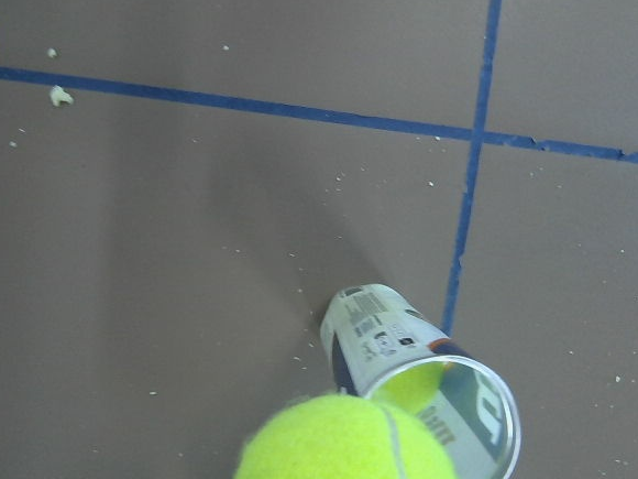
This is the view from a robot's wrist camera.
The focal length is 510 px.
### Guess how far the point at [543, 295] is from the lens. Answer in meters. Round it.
0.45 m

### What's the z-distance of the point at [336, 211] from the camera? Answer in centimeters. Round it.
43 cm

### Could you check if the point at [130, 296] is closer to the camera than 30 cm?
no

